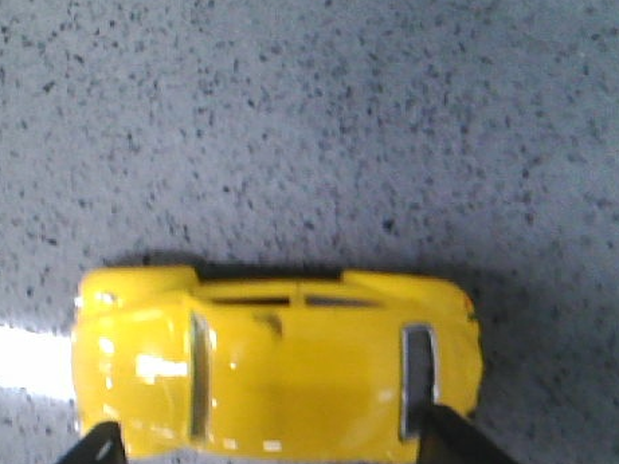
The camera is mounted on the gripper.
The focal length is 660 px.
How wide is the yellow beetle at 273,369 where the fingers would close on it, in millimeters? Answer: Something like 41 millimeters.
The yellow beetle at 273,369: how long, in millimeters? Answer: About 98 millimeters, I think.
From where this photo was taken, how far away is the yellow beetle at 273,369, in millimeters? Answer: Roughly 146 millimeters from the viewpoint.
